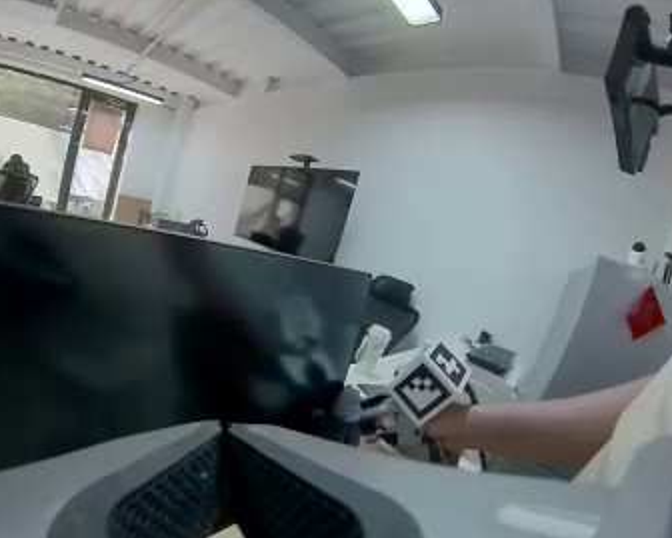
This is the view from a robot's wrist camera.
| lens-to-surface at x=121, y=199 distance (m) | 3.96 |
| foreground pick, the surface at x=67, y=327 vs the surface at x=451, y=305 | surface at x=67, y=327 |
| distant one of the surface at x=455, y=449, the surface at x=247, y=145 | surface at x=247, y=145 |
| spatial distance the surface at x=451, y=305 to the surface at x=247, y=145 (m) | 2.79 |
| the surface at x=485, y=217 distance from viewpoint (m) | 2.04 |
